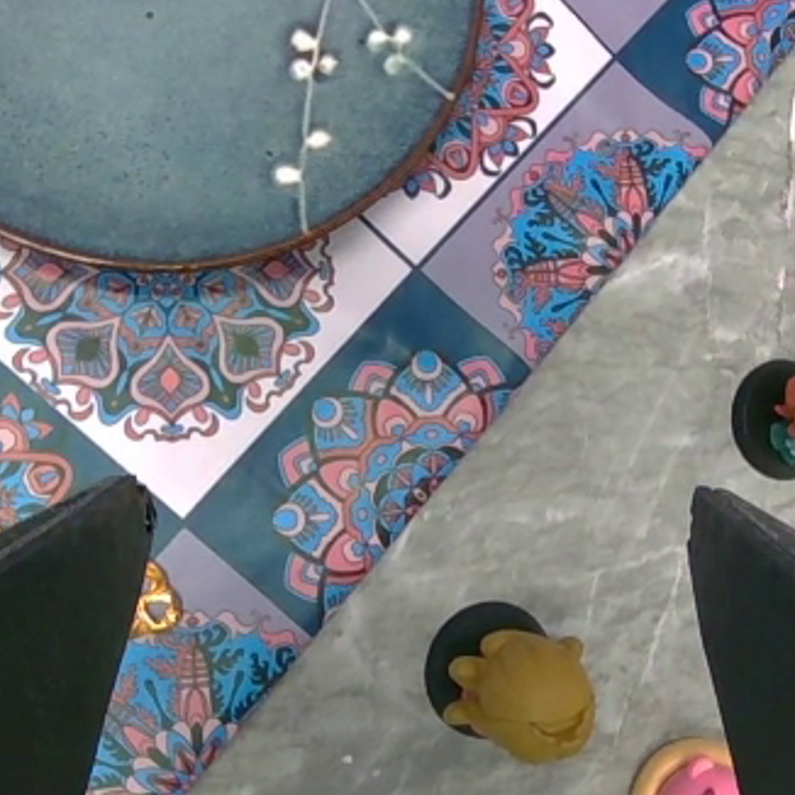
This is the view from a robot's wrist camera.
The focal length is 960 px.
- I need to line up with the tan toy located at (503, 684). How far sideways? Roughly is fine.
- Right: 2 centimetres
- How far do I need to slide sideways to line up with the blue plate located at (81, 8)? Roughly is fine.
- Left: 12 centimetres
- If the hand keeps moving straight where it points, how far until the fingertips are level with the blue plate? Roughly is fine.
- 20 centimetres
- How far is the tan toy located at (503, 684) in front of your fingers, counting only the gripper's forward direction? Roughly is fine.
- 3 centimetres
